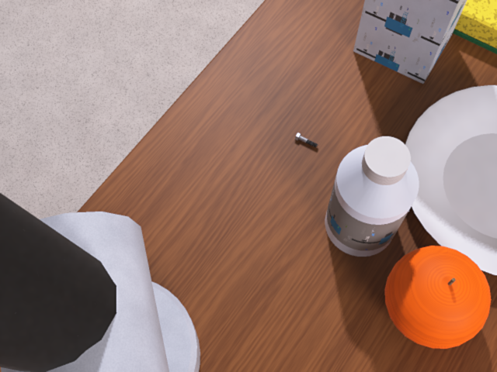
1. If you stretched a string from the spot at pixel (474, 163) straight to the bottle at (371, 197), how long would it be?
Roughly 16.1 cm.
2. Give me the depth of the bottle at (371, 197).
Maybe 42.4 cm.
3. how far is the spot at pixel (171, 343) from the spot at pixel (485, 10) in real life
Best guess: 40.5 cm.
4. what depth is the spot at pixel (485, 10) at
I'd say 57.2 cm.
5. Estimate the real-world distance between the spot at pixel (183, 342) and the spot at pixel (76, 315).
It's about 18.0 cm.
6. Tell me which of the spot at pixel (76, 315) and the spot at pixel (171, 343) sits nearer to the lens.
That would be the spot at pixel (76, 315).
7. Report the depth value at the spot at pixel (474, 163).
It's roughly 53.8 cm from the lens.
8. Estimate the camera's range to the spot at pixel (183, 342).
That's 44.8 cm.
